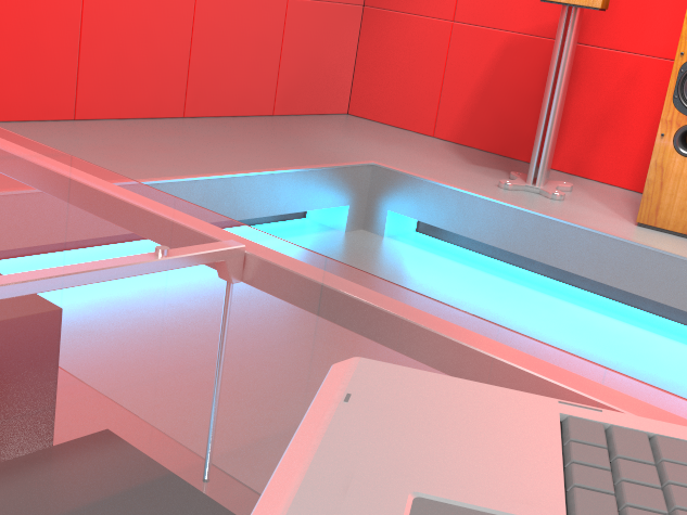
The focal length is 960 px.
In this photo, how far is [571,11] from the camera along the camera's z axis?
10.7ft

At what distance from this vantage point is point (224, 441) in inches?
16.4

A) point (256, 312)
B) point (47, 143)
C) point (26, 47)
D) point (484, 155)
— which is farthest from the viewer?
point (484, 155)

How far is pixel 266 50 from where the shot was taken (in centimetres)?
399

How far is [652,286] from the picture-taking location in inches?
111

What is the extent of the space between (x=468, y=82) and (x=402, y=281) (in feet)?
4.58

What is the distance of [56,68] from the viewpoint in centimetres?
327

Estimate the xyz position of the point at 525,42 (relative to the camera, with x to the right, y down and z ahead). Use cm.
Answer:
(73, -86, 386)

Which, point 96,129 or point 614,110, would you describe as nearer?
point 96,129

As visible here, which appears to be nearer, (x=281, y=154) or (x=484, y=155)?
(x=281, y=154)

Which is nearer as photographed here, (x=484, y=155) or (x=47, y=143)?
(x=47, y=143)

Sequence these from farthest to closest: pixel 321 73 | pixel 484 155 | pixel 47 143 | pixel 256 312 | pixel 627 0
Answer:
pixel 321 73 > pixel 484 155 > pixel 627 0 > pixel 47 143 > pixel 256 312

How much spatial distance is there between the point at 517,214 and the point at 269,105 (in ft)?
4.70

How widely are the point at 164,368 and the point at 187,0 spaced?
10.9ft

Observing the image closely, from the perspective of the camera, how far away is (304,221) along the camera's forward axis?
350cm

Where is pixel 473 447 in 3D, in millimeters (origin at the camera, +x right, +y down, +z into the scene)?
(55, 80, 405)

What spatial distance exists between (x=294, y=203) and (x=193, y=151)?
1.23 ft

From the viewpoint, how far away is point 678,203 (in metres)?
2.99

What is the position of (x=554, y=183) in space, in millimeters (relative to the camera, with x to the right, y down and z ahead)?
(753, -264, 3444)

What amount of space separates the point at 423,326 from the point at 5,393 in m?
0.26

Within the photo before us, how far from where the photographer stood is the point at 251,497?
379mm

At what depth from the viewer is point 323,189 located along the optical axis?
129 inches

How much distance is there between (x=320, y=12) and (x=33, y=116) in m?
1.45
